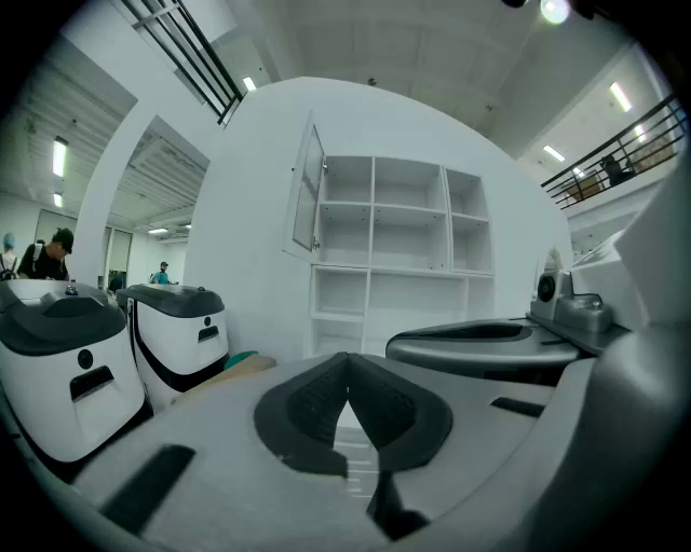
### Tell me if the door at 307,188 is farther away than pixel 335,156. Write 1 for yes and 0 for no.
0

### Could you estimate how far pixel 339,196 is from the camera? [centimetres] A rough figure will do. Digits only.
104

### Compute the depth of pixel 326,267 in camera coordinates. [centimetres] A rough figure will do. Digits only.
77

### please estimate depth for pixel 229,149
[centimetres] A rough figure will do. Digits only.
121

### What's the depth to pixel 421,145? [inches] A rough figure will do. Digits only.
42

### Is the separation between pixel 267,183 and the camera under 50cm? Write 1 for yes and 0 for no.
0

